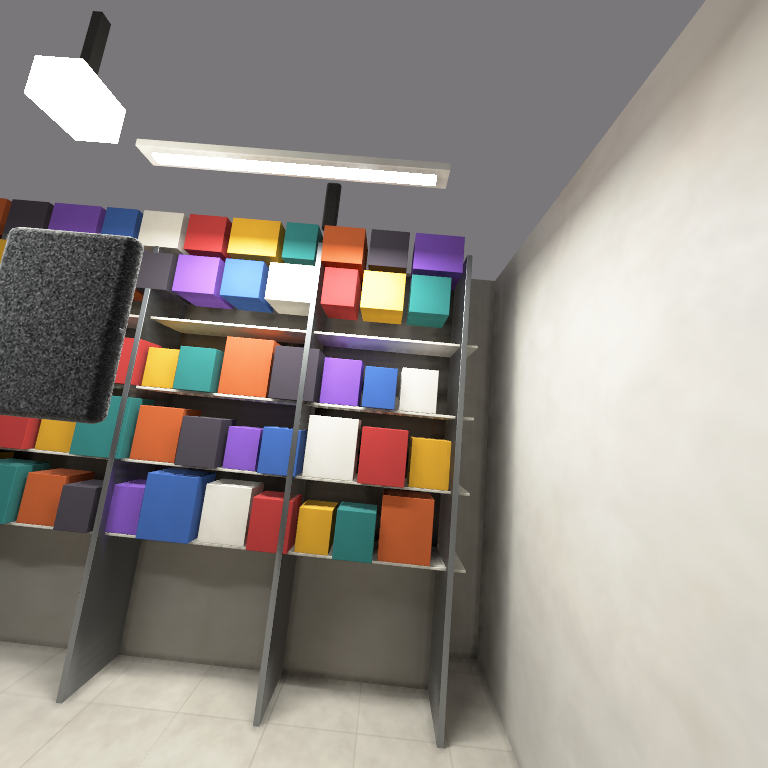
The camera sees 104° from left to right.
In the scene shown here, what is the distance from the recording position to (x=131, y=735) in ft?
5.014

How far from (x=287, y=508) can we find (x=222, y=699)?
3.859 feet

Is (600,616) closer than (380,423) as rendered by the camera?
Yes

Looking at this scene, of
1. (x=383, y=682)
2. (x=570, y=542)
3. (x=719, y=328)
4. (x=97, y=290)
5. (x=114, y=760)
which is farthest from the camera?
(x=383, y=682)

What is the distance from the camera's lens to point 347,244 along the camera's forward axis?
6.607 feet

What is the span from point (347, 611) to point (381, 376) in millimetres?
1609

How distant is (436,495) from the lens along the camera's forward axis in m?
2.131

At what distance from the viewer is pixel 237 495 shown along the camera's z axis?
183.9 cm

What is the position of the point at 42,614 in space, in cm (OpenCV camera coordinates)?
(-232.2, 156.8, 204.3)

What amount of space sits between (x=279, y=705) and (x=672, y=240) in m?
2.910

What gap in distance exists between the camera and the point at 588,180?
1.428 meters

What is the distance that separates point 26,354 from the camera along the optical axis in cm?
89.2

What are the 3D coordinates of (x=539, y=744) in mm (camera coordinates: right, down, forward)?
(724, 1678, 1398)

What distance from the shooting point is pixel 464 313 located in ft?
6.370

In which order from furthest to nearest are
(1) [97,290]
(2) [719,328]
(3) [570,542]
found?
(3) [570,542], (1) [97,290], (2) [719,328]

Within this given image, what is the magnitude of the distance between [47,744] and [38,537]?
4.038 feet

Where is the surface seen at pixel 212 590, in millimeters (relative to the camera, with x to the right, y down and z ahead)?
(-1174, 1413, 2056)

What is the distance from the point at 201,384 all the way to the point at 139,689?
183.2 centimetres

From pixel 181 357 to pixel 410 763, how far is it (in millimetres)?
2566

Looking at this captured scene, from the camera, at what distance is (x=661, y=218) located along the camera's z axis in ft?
3.285

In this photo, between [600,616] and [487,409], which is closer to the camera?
[600,616]

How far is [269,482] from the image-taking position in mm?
2151

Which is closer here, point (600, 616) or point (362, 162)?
point (600, 616)
